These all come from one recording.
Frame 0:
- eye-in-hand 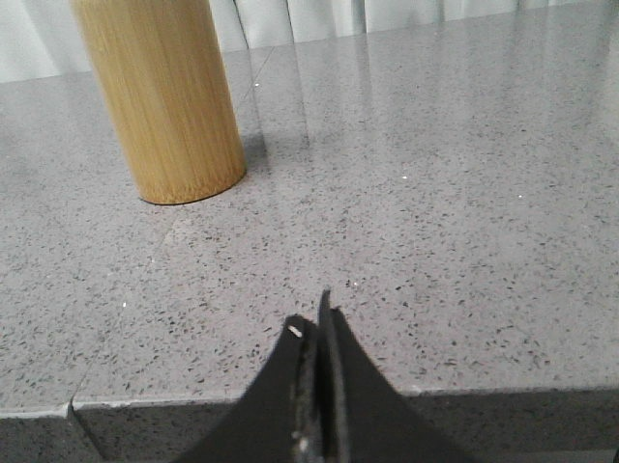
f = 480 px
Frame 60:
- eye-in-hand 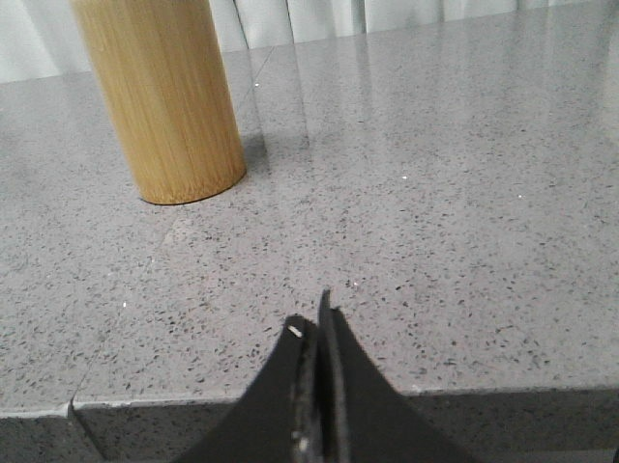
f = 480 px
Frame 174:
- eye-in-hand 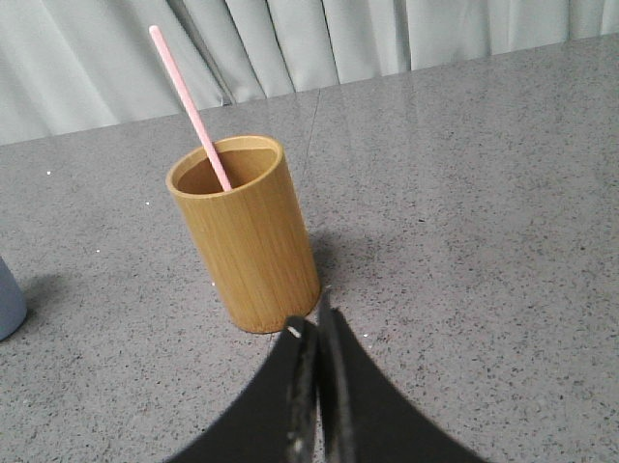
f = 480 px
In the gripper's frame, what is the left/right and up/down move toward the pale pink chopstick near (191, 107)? Move the gripper 8.6 cm left and 2.7 cm up.
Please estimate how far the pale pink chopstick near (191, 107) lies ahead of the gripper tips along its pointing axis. I'd say 24.5 cm.
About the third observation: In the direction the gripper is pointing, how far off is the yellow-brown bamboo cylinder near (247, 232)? 18.9 cm from the fingertips.
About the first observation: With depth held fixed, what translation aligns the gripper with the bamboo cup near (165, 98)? It needs 8.9 cm left and 3.9 cm up.
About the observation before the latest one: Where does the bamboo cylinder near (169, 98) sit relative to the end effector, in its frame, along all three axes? 8.7 cm left, 3.9 cm up and 19.7 cm forward, relative to the hand.
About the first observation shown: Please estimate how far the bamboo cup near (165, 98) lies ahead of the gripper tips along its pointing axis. 19.6 cm.
